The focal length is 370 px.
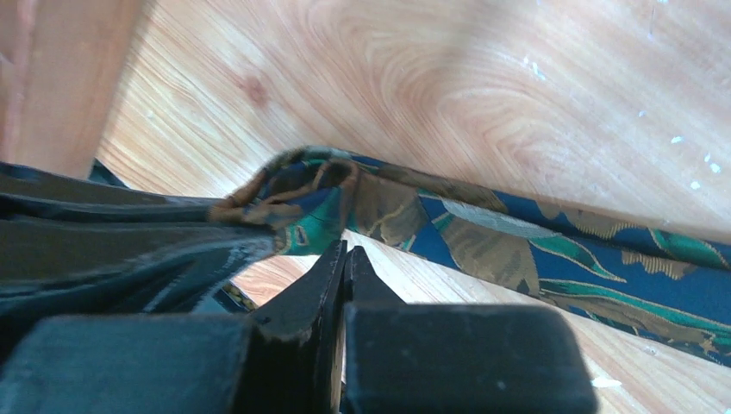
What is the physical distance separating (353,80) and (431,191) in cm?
6.0

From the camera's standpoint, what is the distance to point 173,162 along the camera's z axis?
0.22 meters

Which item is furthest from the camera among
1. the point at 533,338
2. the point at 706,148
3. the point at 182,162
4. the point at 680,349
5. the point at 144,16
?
the point at 182,162

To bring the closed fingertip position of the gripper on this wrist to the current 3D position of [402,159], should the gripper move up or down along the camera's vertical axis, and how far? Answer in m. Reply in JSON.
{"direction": "up", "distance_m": 0.039}

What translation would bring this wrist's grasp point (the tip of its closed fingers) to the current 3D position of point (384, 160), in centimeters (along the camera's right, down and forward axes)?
(1.6, -3.8, 2.1)

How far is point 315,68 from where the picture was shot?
167 mm

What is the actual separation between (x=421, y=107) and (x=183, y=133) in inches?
5.39

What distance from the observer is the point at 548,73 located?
13.5 centimetres

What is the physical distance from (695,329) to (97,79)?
0.973 ft

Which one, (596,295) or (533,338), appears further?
(596,295)

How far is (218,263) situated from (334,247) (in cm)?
4.1

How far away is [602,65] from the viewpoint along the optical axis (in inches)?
5.04

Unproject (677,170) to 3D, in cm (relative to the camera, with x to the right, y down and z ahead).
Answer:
(11.3, -1.2, 13.1)

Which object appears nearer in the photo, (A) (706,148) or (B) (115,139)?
(A) (706,148)

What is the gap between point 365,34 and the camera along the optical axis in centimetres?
15.4

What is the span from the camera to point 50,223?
8.2 centimetres

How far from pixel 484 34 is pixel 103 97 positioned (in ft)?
0.68

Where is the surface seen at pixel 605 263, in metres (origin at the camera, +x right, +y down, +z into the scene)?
(0.092, 0.022, 0.138)

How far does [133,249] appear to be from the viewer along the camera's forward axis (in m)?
0.09

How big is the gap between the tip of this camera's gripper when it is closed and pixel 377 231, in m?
0.03

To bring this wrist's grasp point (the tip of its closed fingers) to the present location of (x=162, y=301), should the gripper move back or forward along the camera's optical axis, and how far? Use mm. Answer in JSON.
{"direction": "back", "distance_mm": 33}

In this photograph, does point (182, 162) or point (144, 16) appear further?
point (182, 162)

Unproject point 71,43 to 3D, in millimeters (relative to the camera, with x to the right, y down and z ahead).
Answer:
(-137, -76, 173)

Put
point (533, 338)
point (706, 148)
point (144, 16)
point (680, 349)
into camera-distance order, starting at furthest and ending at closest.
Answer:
point (144, 16) > point (680, 349) > point (706, 148) > point (533, 338)

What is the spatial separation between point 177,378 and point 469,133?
0.469 ft

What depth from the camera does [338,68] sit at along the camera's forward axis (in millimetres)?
163

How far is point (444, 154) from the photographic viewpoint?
0.16 meters
